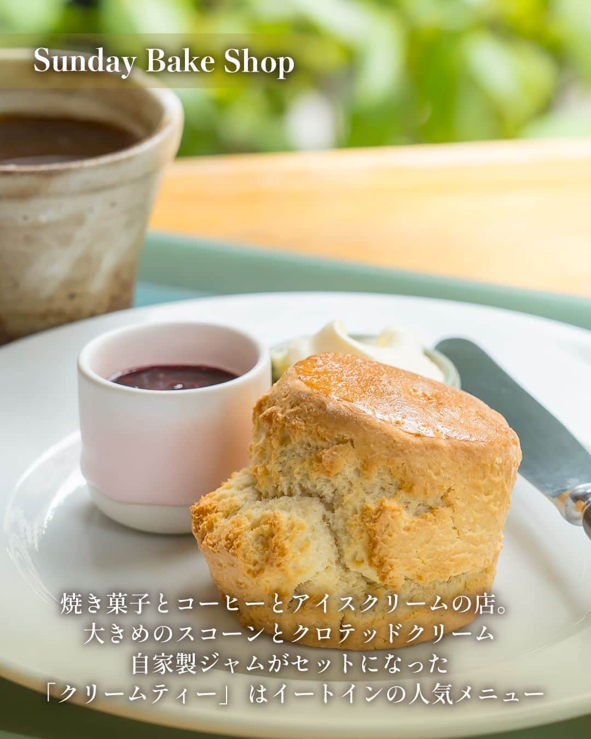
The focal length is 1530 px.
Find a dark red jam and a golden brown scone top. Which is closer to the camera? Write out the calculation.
Dark red jam: pixel (173, 376), depth ~ 35.9 cm
Golden brown scone top: pixel (399, 398), depth ~ 31.2 cm
Compare the depths: 31.2 < 35.9
Answer: golden brown scone top
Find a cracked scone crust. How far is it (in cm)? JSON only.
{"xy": [362, 502], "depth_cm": 29.8}
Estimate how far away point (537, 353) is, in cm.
40.8
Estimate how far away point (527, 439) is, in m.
0.358
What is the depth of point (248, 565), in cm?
29.6
